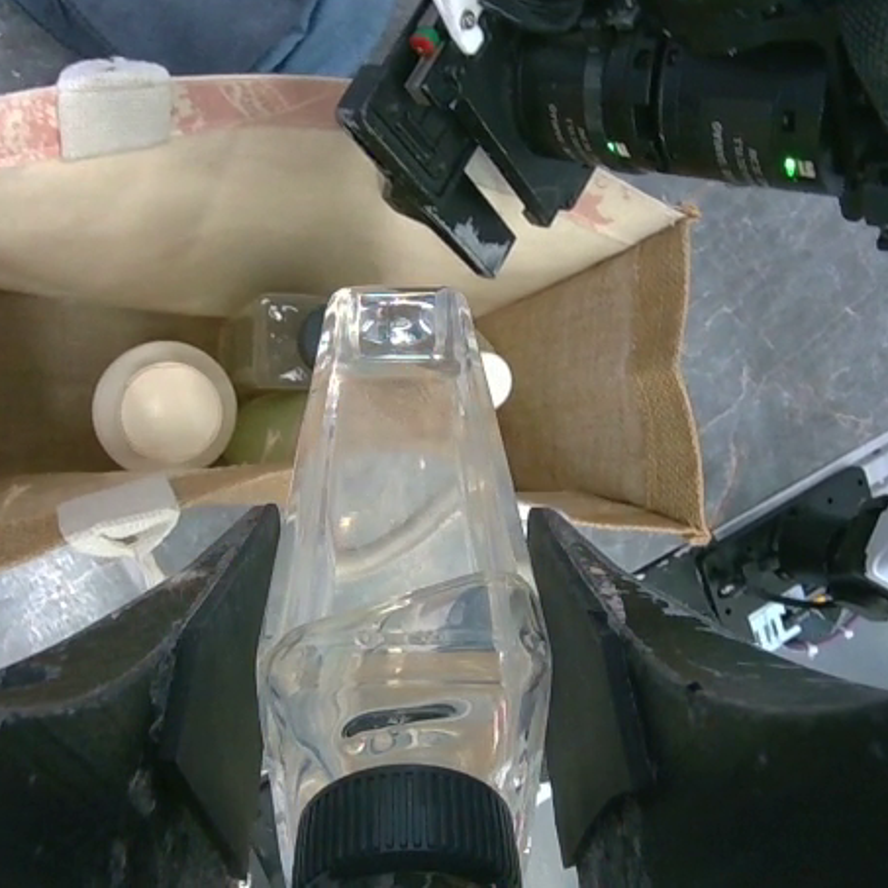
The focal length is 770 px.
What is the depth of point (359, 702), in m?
0.111
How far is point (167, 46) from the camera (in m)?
0.443
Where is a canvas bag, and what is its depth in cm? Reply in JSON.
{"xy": [10, 240], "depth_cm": 33.0}
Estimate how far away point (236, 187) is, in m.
0.330
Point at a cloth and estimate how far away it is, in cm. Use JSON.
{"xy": [198, 10], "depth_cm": 45.1}
